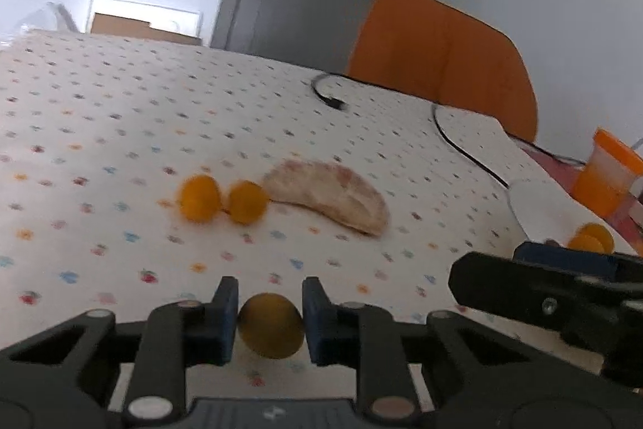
The estimated distance from the orange-lidded jar at <612, 169> to the small orange at <593, 229> is 8.8in.
For the dull yellow fruit at <197, 196>, the width is 0.9in.
The dull yellow-brown fruit at <269, 322> appears at a camera distance of 5.1in.
